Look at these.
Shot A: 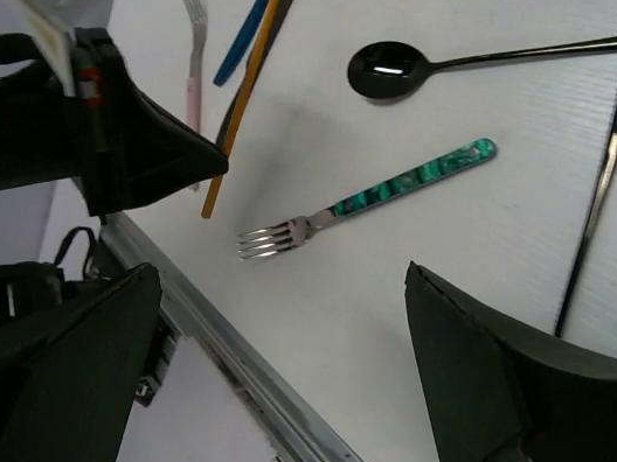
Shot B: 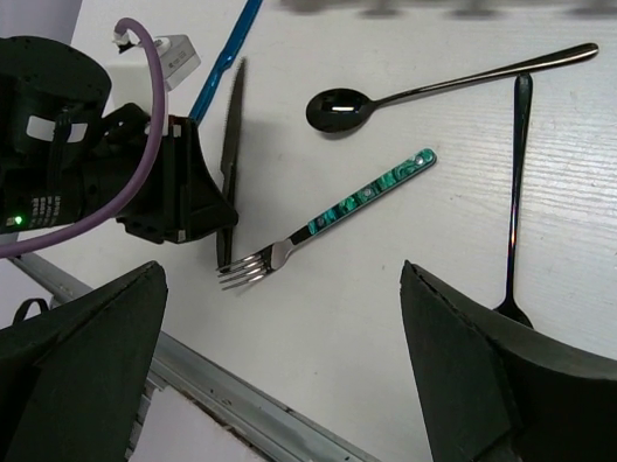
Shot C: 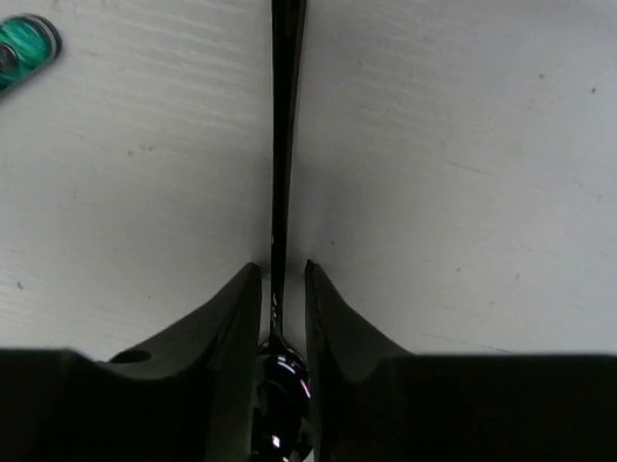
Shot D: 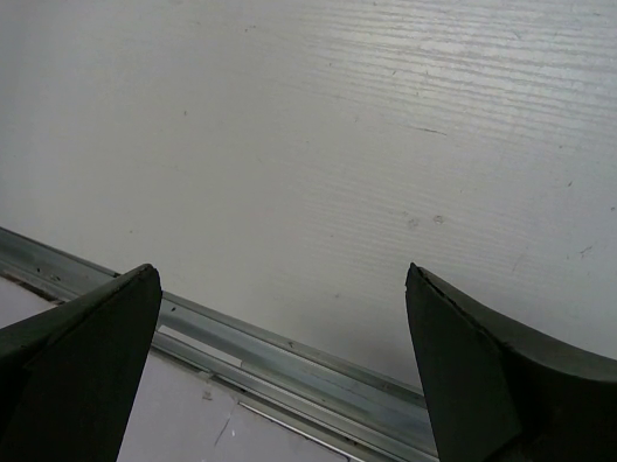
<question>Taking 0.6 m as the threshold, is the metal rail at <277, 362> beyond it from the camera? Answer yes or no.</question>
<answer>No</answer>
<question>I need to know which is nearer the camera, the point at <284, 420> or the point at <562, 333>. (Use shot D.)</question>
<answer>The point at <562, 333></answer>
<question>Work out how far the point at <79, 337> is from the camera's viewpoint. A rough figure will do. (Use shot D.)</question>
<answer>0.09 m</answer>
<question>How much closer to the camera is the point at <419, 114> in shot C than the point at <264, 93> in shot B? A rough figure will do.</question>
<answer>0.32 m</answer>
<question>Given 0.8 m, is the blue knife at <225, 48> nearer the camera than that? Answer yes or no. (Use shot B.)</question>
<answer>Yes</answer>
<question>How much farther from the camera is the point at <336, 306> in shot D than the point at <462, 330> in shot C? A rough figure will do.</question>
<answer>0.14 m</answer>
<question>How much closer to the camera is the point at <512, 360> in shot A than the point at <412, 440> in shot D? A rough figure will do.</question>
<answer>0.22 m</answer>
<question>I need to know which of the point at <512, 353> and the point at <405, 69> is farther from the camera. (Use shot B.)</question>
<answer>The point at <405, 69></answer>
